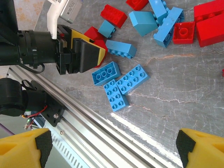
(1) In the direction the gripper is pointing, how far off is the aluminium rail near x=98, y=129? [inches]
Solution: ~6.9 inches
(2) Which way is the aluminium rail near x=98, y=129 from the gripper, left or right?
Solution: left
